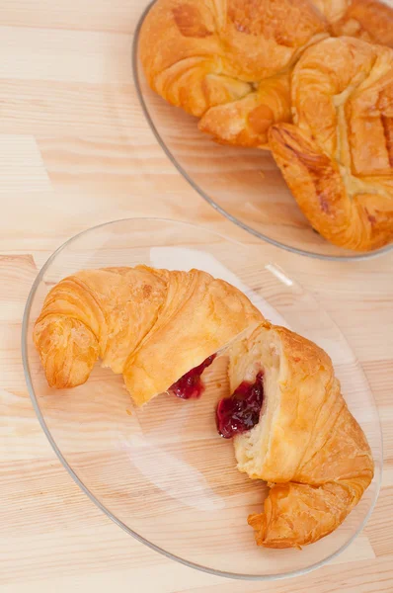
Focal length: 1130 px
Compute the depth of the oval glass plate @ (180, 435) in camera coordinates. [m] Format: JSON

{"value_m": 0.68}

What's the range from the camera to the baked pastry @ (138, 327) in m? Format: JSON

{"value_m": 0.67}

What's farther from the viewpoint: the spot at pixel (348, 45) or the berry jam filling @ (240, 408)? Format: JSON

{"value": "spot at pixel (348, 45)"}

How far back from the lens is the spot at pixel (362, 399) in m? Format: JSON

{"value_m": 0.75}

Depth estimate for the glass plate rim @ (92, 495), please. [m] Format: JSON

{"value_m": 0.62}

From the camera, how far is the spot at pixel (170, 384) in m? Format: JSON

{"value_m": 0.67}

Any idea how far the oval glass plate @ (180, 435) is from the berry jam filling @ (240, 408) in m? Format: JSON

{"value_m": 0.04}

